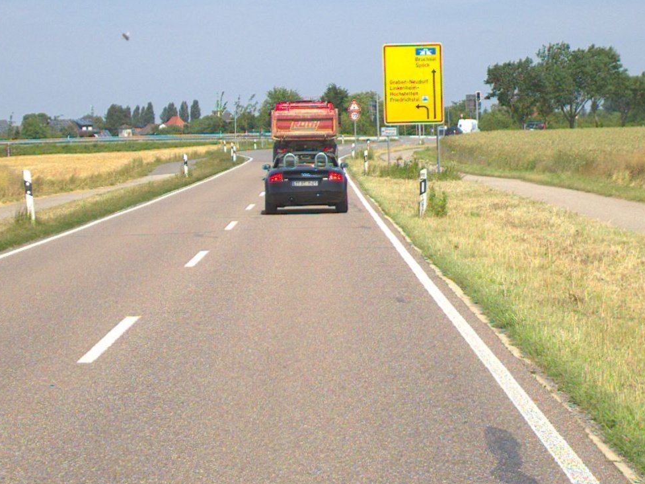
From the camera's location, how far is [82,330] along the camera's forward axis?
60.3 ft

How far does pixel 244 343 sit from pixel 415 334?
57.8 inches

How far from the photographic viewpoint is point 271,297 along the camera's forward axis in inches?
857

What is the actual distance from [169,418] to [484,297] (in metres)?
9.53

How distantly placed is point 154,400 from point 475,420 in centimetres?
201

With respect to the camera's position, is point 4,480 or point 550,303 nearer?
point 4,480

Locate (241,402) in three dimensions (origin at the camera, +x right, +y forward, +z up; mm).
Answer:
(-471, 13176, -925)

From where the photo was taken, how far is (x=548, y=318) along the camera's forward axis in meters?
18.2

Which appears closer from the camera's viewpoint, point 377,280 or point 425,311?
point 425,311

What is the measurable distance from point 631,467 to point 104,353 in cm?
622

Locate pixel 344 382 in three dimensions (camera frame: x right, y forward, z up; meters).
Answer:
(0.14, 14.24, -0.88)

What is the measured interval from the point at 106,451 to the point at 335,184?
35.0 meters

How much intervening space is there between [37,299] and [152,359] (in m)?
6.80

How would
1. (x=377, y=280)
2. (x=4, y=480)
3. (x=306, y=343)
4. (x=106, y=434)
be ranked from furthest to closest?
(x=377, y=280), (x=306, y=343), (x=106, y=434), (x=4, y=480)

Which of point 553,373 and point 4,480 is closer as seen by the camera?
point 4,480

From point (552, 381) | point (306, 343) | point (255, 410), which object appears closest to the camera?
point (255, 410)

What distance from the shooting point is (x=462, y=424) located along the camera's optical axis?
12243 millimetres

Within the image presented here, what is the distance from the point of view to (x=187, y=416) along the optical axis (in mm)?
12514

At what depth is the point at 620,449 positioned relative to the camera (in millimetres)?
11414

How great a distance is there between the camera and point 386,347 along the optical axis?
16552mm

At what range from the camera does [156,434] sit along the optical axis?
11775mm

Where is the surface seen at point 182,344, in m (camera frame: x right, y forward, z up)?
(-1.04, 16.91, -0.76)

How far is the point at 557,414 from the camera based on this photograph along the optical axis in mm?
12634
